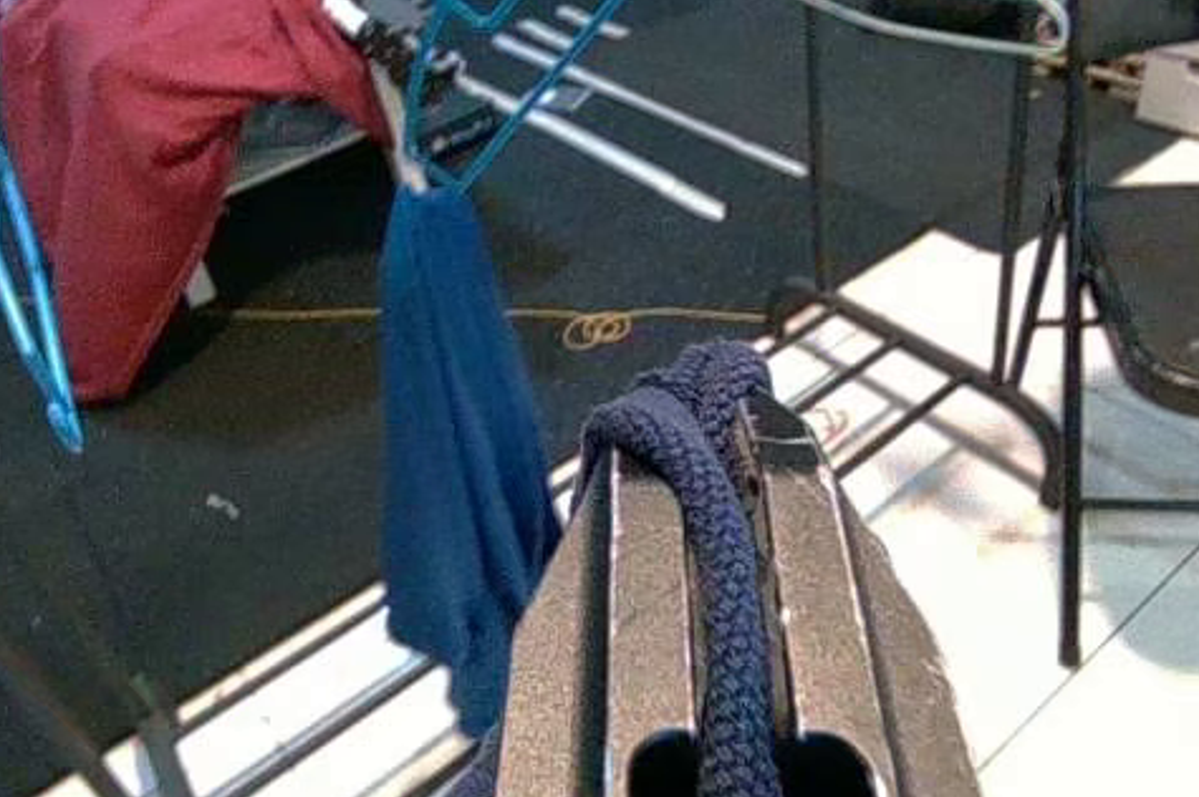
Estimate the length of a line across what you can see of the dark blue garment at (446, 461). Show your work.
Actual span: about 12.3 cm
Endpoints: (386, 462), (542, 460)
Span in the image = sqrt((542 - 386)^2 + (462 - 460)^2) = 156 px
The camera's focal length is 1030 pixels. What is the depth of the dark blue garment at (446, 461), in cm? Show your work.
Depth = focal length * actual span / span in the image = 1030 * 12.3 / 156 = 81.2 cm
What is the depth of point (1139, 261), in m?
1.084
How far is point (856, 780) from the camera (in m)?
0.068
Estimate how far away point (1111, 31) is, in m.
1.111
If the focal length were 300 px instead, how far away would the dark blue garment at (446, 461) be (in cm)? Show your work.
Depth = focal length * actual span / span in the image = 300 * 12.3 / 156 = 23.7 cm
